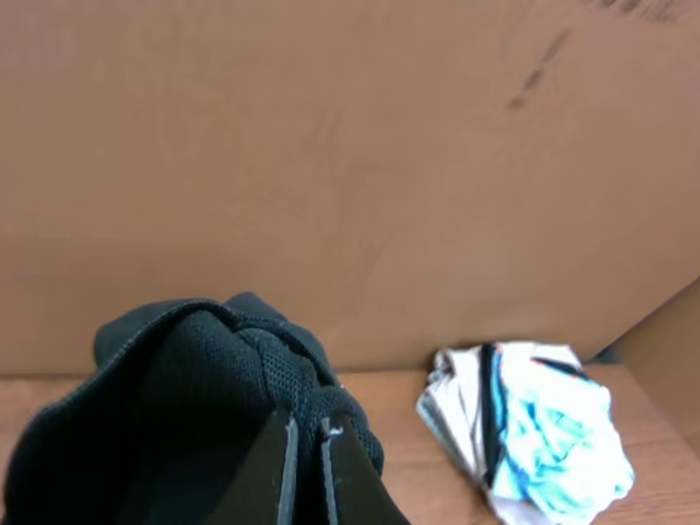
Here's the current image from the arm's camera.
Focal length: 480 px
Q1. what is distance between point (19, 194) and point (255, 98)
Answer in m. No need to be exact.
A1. about 0.23 m

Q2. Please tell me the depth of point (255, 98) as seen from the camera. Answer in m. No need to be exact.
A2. about 0.39 m

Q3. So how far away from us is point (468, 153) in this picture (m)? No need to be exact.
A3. about 0.50 m

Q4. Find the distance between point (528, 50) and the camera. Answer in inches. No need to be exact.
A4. about 17 in

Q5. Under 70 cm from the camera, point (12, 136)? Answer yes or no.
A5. yes

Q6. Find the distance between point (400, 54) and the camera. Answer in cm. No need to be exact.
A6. about 40 cm

